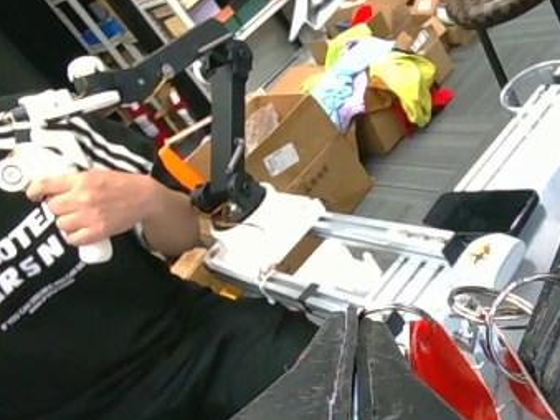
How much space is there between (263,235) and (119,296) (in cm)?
22.7

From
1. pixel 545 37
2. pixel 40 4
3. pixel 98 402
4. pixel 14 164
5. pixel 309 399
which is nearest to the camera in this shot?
pixel 309 399

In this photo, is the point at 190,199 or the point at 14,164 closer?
the point at 14,164

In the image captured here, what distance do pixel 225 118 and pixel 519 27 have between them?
2.337 m

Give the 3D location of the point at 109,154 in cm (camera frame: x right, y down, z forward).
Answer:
(-22.4, -7.2, 90.9)

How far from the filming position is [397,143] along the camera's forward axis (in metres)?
2.690

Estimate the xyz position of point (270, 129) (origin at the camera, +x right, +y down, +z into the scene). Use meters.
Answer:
(-0.028, -0.280, 2.333)

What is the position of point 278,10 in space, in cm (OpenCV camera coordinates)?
(0.3, -109.9, 369.2)

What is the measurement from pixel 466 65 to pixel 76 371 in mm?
2432

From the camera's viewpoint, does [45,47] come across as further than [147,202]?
Yes

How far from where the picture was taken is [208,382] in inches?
36.48

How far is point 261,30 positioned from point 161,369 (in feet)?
10.008

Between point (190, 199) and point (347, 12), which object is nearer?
point (190, 199)

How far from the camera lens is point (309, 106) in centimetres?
236.7

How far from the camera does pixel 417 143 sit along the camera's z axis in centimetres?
261.0

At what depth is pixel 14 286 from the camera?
0.844 meters

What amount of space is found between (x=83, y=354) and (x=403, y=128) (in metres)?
2.016

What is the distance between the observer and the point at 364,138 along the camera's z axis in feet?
8.756

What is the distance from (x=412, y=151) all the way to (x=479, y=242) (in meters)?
1.953

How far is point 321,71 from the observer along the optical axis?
289.5 centimetres

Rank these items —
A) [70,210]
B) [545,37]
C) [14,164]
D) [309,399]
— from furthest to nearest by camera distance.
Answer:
[545,37] > [14,164] > [70,210] > [309,399]

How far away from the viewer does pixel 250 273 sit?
0.887m

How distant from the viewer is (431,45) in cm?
287.0
